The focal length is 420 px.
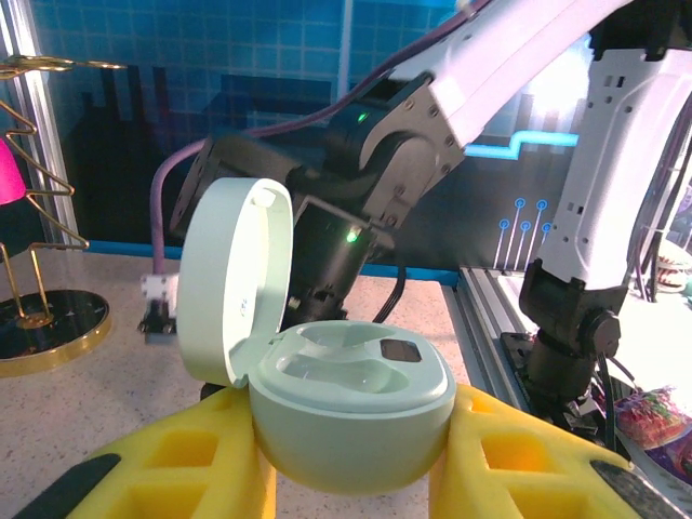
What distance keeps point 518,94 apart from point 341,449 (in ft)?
2.268

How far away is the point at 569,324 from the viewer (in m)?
0.386

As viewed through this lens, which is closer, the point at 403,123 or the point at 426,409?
the point at 426,409

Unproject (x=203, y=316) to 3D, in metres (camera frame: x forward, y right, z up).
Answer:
(0.065, -0.022, -0.009)

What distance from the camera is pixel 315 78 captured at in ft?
2.123

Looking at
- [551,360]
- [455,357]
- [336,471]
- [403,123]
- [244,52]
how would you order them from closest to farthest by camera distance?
[336,471], [403,123], [551,360], [455,357], [244,52]

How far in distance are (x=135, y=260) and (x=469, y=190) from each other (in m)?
0.571

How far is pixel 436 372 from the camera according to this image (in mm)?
78

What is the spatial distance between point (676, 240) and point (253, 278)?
3.460 feet

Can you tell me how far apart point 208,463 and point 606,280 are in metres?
0.401

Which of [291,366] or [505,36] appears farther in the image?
[505,36]

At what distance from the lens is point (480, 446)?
0.064m

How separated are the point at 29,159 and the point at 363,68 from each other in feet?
1.477

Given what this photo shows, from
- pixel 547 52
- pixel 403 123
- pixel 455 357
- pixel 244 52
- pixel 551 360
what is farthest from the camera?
pixel 244 52

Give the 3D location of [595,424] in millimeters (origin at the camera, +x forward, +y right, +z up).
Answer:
(408, 244, -162)

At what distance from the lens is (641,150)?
0.331 meters

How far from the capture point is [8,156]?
1.639ft

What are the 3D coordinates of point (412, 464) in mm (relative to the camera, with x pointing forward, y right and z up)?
(68, 11, -33)

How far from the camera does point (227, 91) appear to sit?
0.664 metres

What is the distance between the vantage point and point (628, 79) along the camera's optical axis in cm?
31.5

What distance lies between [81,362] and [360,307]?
34.9 cm

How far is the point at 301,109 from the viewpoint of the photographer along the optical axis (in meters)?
0.667

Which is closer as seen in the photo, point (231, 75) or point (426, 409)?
point (426, 409)
